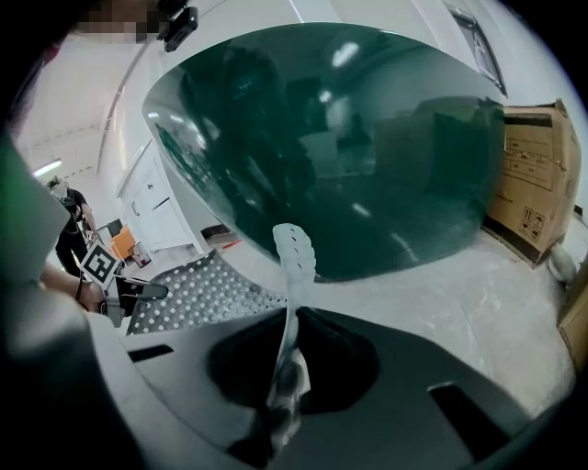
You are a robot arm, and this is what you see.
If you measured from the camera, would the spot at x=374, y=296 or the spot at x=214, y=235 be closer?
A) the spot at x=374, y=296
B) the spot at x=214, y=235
A)

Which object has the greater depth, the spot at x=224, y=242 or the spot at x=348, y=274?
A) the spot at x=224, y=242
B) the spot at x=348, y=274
A)

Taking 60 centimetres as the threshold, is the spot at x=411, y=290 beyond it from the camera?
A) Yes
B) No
B)

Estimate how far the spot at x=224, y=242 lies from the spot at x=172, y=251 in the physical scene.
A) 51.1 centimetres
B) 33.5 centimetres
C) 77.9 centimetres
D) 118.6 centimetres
C)

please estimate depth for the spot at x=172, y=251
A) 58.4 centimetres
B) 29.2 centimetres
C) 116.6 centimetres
C)

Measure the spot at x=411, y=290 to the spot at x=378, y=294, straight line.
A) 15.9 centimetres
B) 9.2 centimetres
B)

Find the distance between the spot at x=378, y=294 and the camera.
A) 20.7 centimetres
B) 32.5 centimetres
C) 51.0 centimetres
B)

